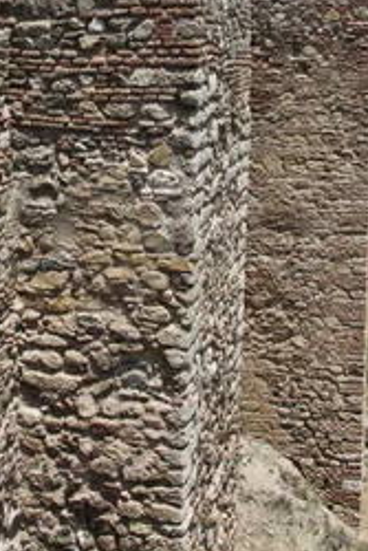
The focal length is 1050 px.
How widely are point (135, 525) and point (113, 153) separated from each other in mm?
1763

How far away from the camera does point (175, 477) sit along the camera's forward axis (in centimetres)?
501

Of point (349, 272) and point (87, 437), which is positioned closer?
point (87, 437)

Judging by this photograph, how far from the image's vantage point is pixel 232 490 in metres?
6.47

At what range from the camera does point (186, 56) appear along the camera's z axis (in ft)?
15.2

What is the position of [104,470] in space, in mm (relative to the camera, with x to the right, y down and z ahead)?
(-379, 913, 5075)

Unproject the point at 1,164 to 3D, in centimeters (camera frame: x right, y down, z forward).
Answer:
(-85, -51, 481)

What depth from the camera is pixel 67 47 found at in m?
4.78

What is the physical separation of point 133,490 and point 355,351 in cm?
561

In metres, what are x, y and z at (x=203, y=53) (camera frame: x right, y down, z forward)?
(0.09, -1.00, 4.69)

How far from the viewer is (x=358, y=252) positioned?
33.1ft

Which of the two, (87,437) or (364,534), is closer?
(87,437)

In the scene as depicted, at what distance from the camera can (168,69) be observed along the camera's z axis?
4682 millimetres

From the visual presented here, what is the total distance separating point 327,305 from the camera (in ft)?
33.7

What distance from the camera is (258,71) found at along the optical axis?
980 centimetres

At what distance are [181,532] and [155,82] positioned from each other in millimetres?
2099

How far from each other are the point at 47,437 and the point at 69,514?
398 millimetres

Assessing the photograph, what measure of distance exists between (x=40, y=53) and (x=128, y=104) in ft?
1.65

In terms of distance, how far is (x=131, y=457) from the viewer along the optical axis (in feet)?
16.5

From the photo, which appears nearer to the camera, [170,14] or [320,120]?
[170,14]

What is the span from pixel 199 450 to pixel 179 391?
1.83 ft
